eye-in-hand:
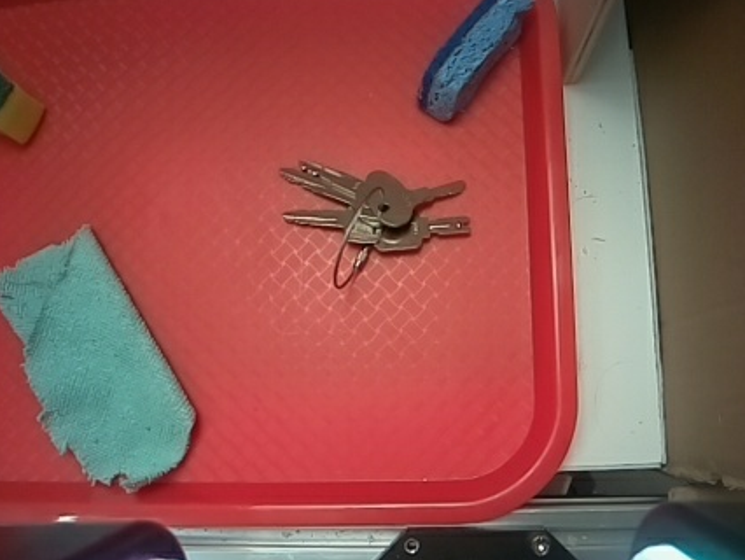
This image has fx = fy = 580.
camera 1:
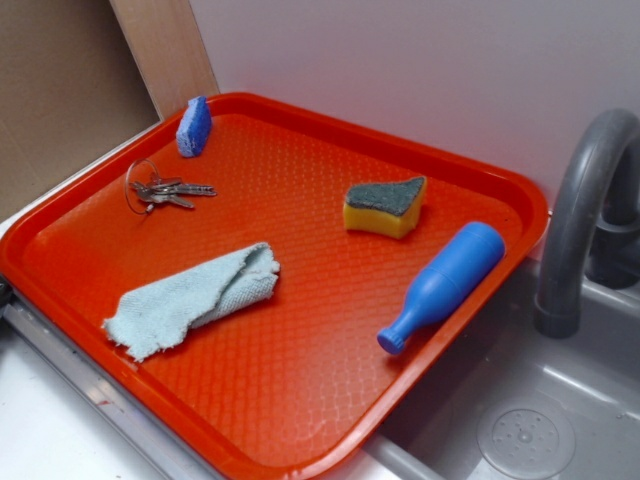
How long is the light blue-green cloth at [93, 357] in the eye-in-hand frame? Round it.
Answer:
It measures roughly 13 cm.
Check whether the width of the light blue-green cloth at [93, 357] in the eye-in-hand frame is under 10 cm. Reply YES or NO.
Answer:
YES.
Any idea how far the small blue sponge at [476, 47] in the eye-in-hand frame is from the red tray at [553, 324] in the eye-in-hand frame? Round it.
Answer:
The distance is about 14 cm.
